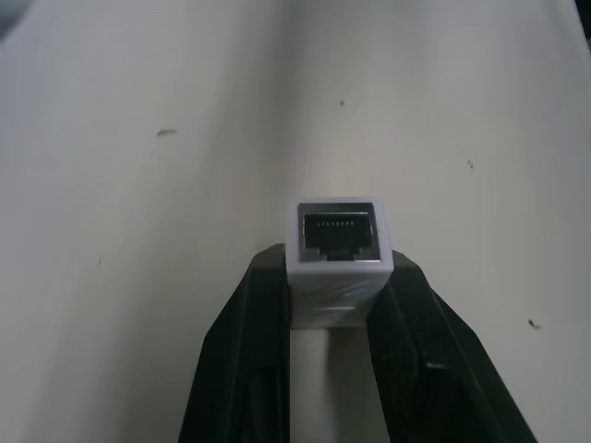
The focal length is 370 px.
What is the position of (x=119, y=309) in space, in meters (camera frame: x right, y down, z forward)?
(-0.048, 0.024, 0.099)

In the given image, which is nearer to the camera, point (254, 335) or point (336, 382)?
point (254, 335)

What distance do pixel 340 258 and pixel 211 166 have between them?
67mm

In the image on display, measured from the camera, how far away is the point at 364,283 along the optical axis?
0.248 ft

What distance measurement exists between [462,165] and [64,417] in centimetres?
14.0

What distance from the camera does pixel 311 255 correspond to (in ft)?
0.241

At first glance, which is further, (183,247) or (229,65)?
(229,65)

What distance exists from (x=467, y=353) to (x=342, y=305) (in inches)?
1.12

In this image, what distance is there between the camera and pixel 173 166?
12.1cm

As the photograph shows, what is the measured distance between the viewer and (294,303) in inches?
3.23

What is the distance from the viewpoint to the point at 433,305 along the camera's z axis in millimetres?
69

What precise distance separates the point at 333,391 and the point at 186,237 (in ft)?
0.195

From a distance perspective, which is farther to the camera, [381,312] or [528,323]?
[528,323]

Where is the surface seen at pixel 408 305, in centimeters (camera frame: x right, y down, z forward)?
(2.2, 1.6, 6.9)

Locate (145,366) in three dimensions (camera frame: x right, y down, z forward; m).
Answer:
(-0.038, 0.037, 0.092)

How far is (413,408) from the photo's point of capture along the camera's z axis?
0.204 feet

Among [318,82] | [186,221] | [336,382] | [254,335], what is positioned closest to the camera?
[254,335]

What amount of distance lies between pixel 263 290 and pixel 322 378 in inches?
1.28

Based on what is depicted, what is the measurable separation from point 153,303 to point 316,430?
0.053 metres

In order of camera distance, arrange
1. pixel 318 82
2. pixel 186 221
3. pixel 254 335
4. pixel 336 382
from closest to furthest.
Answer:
pixel 254 335, pixel 336 382, pixel 186 221, pixel 318 82

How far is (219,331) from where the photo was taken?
0.065m

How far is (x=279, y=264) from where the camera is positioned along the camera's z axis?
82 mm

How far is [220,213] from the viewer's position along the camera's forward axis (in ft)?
0.373
